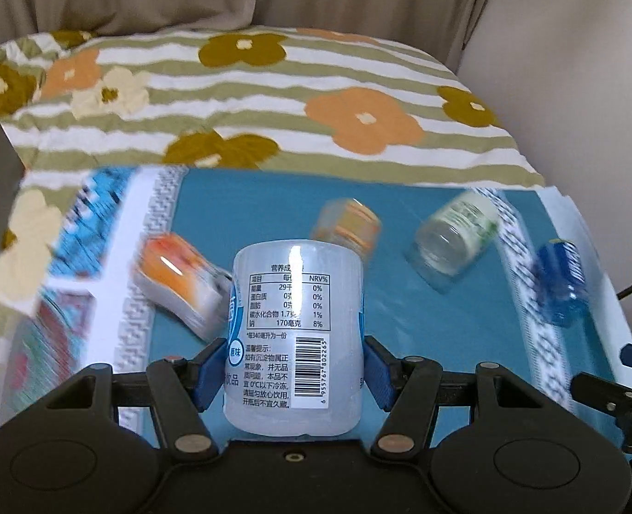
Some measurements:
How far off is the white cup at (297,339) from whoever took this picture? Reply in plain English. 122 mm, roughly.
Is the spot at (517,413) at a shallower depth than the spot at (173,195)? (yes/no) Yes.
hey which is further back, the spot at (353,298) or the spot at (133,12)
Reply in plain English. The spot at (133,12) is further away.
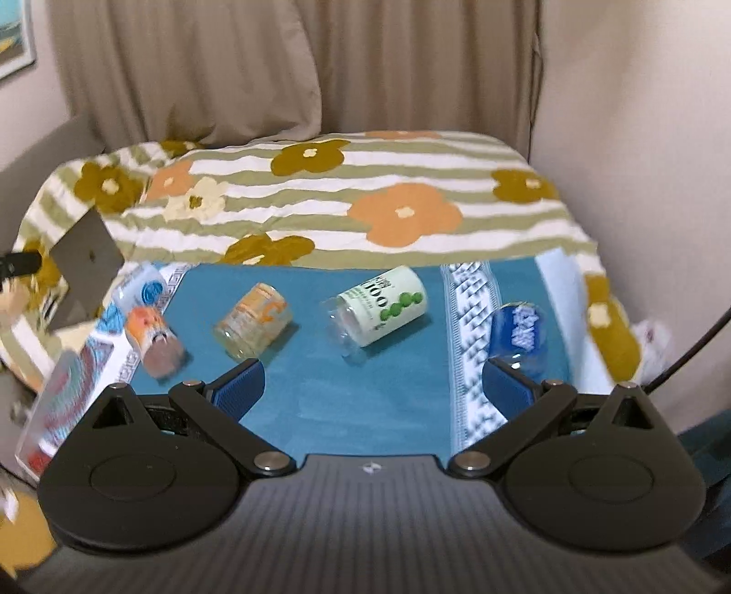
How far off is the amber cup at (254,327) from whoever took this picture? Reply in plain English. 342 mm, roughly.
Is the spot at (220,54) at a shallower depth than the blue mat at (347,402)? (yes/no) No.
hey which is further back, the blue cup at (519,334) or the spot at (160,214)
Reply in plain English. The spot at (160,214) is further away.
